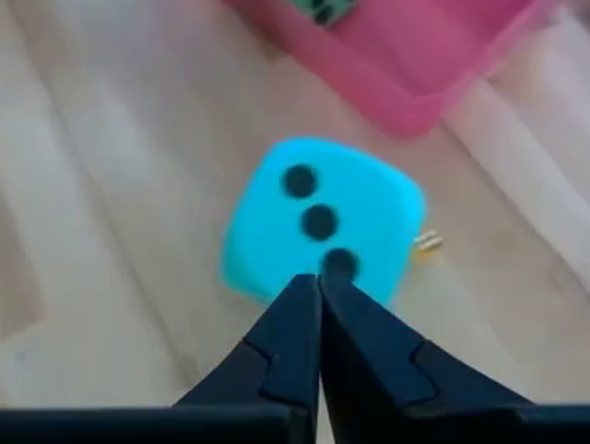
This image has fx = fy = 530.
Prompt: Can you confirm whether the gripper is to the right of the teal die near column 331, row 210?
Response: No.

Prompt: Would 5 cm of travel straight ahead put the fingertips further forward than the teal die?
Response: No.

